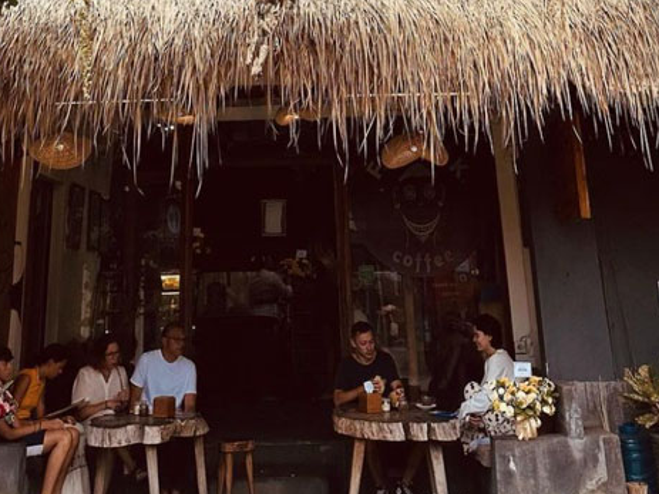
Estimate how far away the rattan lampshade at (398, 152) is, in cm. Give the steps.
Endpoints: (379, 152), (423, 152)
True size ≈ 34.0 cm
Size in pixels = 423 - 379 = 44 px
Focal length ≈ 610 px
Depth = focal length × true size / size in pixels = 610 × 34.0 / 44 = 471.4 cm
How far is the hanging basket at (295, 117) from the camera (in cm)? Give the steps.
Endpoints: (273, 117), (319, 116)
True size ≈ 30.9 cm
Size in pixels = √((319 - 273)² + (117 - 116)²) = 46 px
Depth = focal length × true size / size in pixels = 610 × 30.9 / 46 = 409.8 cm
